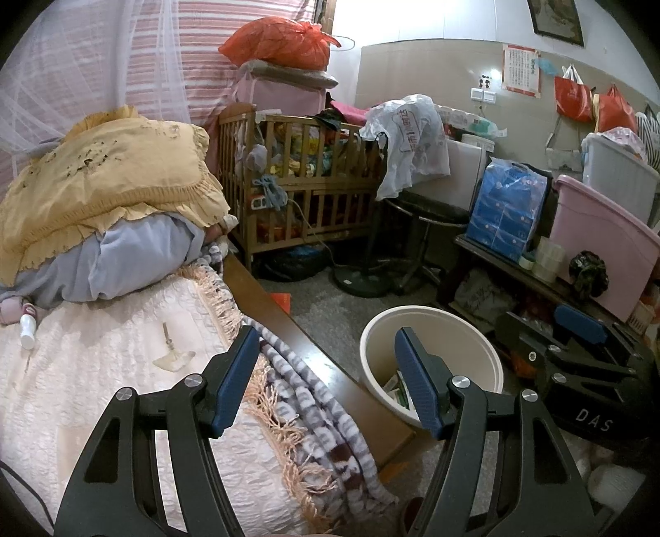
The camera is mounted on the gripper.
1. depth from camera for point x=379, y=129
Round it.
98 centimetres
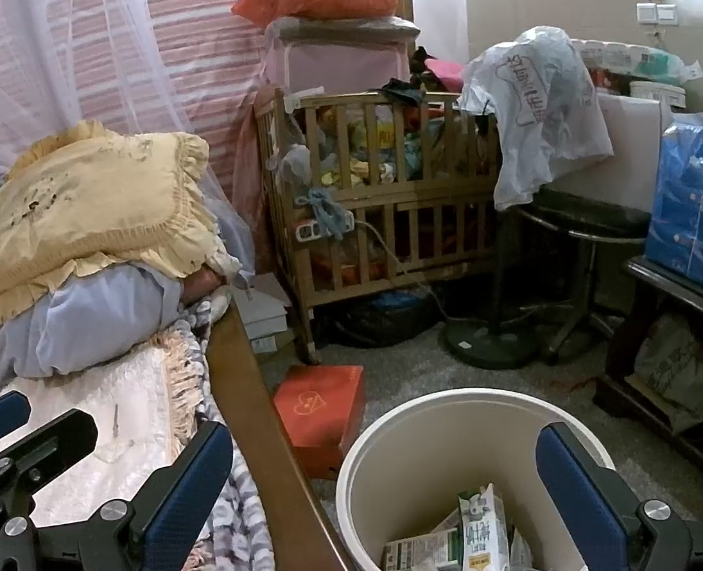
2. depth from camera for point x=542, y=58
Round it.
81 centimetres
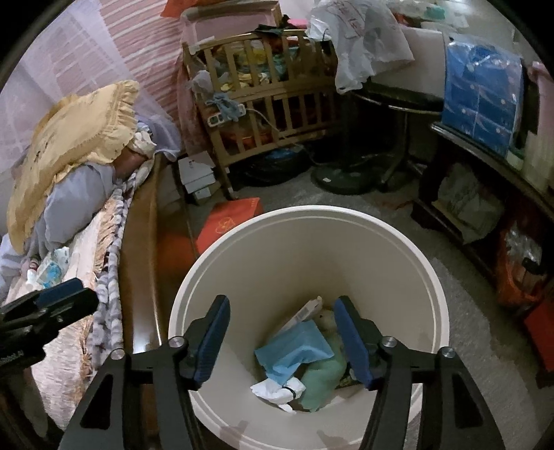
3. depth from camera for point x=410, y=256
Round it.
19 centimetres
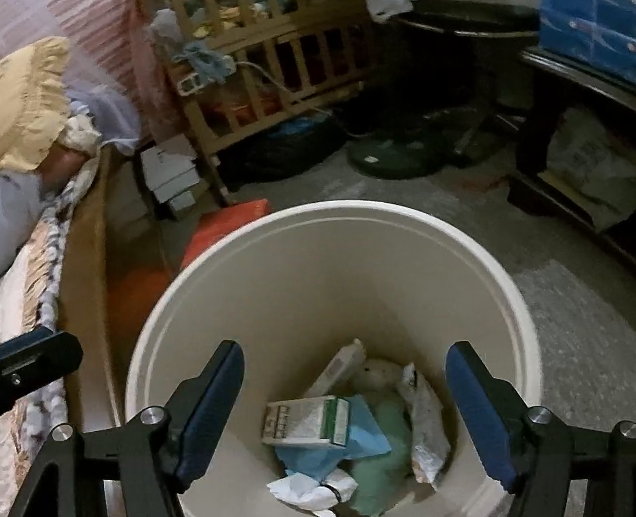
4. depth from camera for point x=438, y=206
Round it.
90 centimetres
